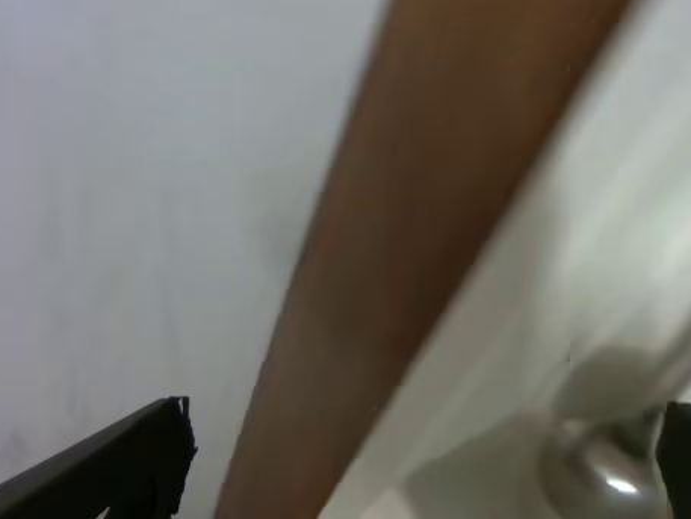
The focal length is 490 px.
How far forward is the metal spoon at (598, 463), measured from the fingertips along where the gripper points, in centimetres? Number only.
5.4
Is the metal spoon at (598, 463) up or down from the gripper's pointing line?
down
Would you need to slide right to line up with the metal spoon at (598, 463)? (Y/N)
Y
